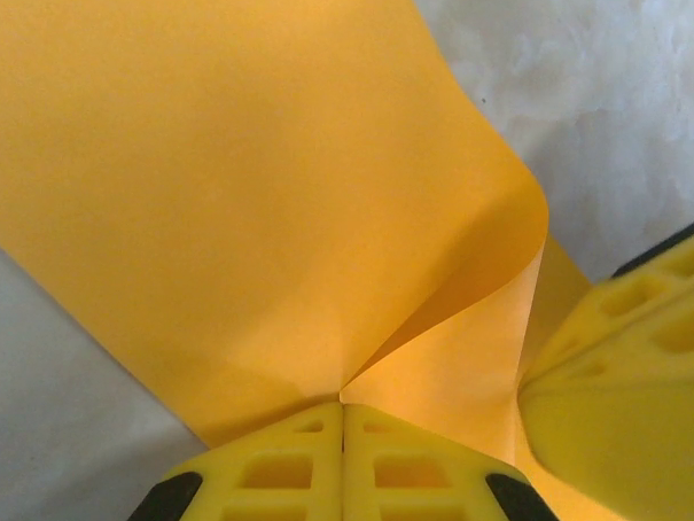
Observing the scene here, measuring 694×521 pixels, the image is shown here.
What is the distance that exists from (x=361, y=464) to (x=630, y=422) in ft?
0.13

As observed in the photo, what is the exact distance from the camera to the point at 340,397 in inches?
3.77

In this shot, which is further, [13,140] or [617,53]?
[617,53]

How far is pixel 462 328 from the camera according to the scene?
0.367ft

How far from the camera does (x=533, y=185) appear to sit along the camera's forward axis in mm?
129

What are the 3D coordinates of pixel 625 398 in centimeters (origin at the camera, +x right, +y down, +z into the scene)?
(3.9, 1.9, 6.3)

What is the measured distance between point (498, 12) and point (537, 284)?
7.6 centimetres

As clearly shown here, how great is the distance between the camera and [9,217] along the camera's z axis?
6.7 cm

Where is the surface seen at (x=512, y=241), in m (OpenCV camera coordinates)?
(0.045, -0.005, 0.124)

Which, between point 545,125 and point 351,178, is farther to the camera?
point 545,125

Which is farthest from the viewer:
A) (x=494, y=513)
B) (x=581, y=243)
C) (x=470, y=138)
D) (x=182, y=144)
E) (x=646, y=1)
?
(x=646, y=1)

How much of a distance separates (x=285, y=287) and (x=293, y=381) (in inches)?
0.75

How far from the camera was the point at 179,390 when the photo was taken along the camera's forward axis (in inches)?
3.13

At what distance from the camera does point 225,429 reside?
3.29 inches

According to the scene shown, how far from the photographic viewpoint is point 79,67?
7.2 centimetres

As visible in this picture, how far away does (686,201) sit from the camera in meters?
0.17

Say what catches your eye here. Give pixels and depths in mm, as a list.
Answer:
- sheet (244, 189): 86 mm

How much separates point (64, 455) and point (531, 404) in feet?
0.25
